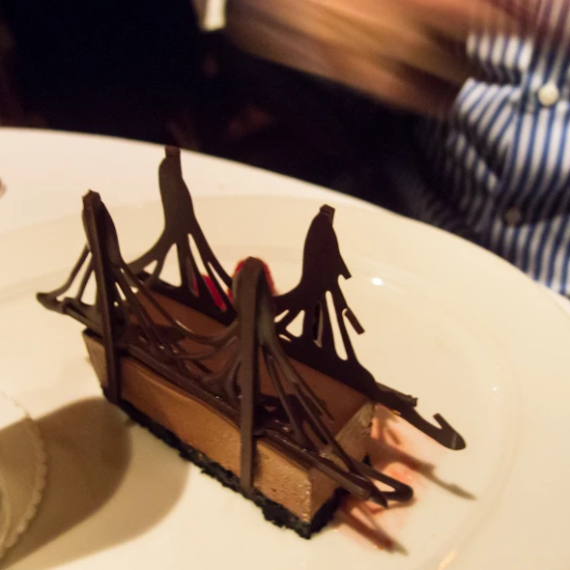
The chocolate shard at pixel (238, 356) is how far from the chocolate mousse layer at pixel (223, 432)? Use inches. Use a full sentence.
From the chocolate mousse layer at pixel (223, 432) to the chocolate shard at pixel (238, 356) it is 1.1 inches.
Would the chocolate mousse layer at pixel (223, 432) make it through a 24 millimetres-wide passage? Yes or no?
no
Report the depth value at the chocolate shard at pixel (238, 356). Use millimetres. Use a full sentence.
The chocolate shard at pixel (238, 356) is at a depth of 257 millimetres.
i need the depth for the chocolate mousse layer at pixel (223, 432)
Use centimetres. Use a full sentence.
In camera coordinates, the chocolate mousse layer at pixel (223, 432) has a depth of 27.2 centimetres.
